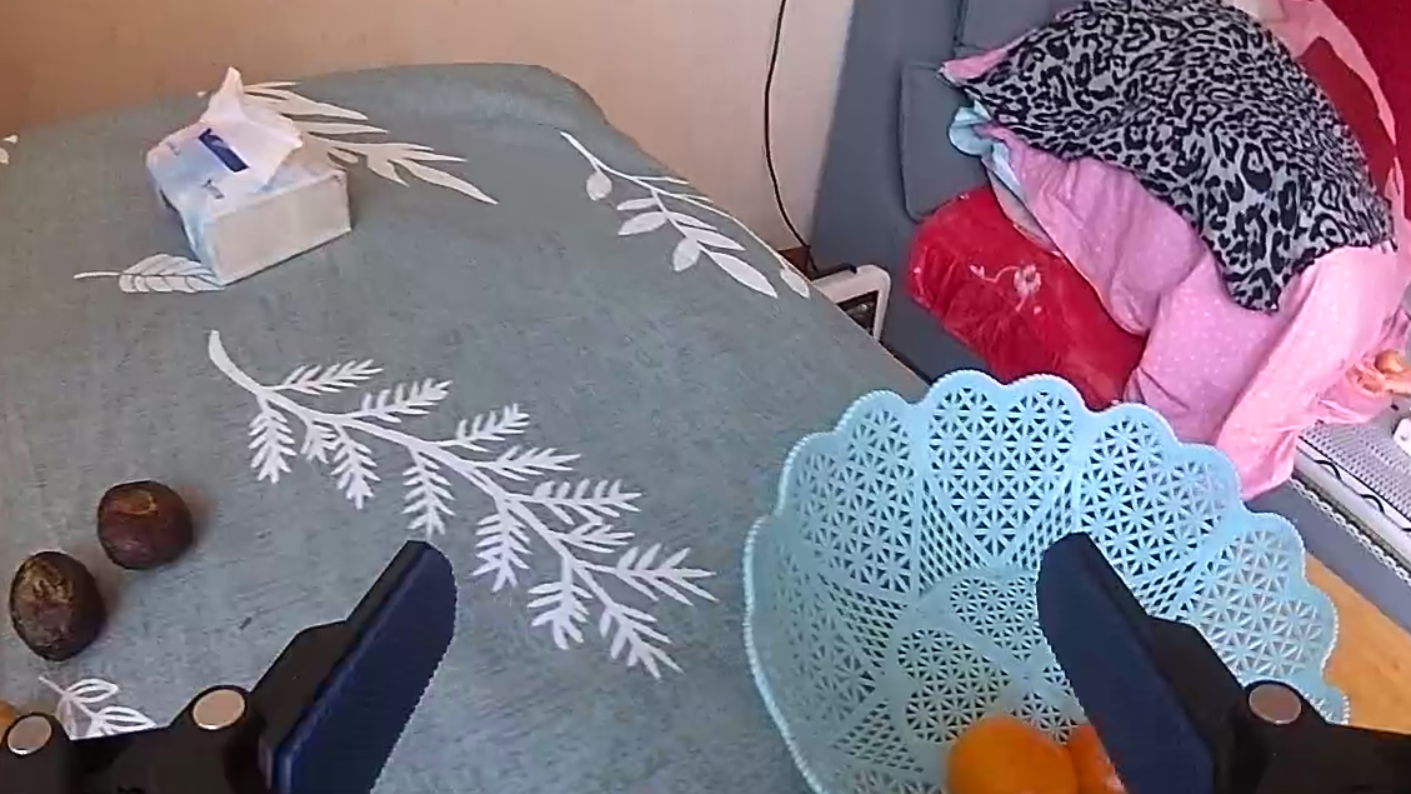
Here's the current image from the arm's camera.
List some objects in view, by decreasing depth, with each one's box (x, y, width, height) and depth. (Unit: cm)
- gray pillow: [899, 64, 86, 159]; 154.2 cm
- red blanket: [907, 184, 238, 224]; 137.7 cm
- tissue pack: [146, 71, 205, 213]; 34.3 cm
- dark brown round fruit: [96, 481, 98, 89]; 20.9 cm

